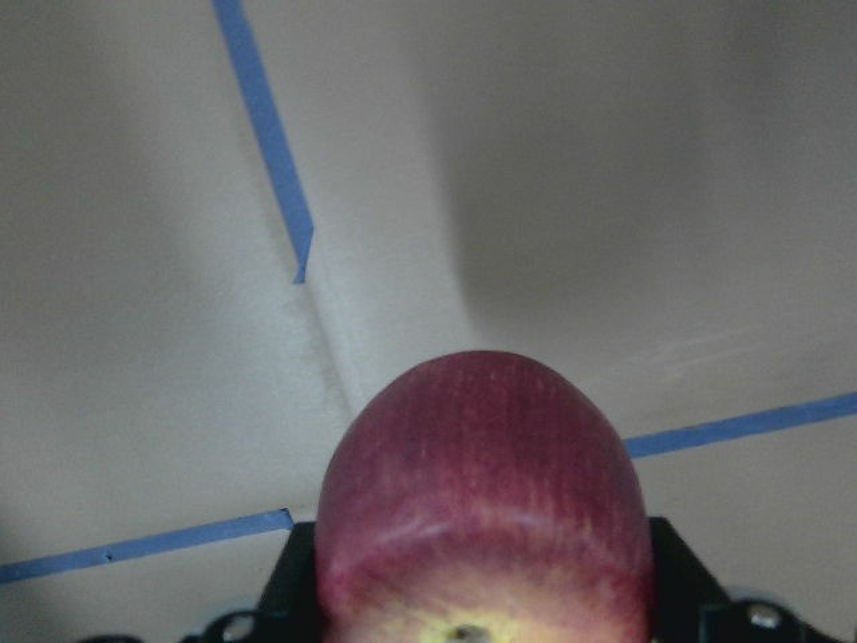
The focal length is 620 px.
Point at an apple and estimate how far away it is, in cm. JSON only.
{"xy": [480, 519], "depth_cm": 10.5}
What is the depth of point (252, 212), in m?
0.223
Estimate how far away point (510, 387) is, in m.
0.127
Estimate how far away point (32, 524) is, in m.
0.283
